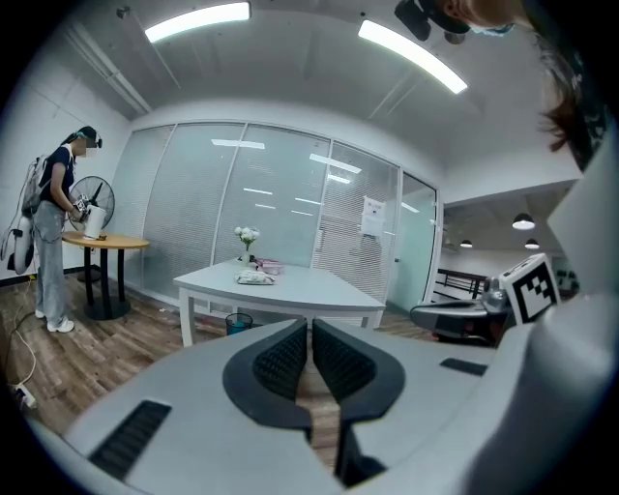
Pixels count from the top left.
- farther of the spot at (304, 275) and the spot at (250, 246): spot at (250, 246)
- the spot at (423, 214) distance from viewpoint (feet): 6.8
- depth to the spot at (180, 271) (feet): 4.5
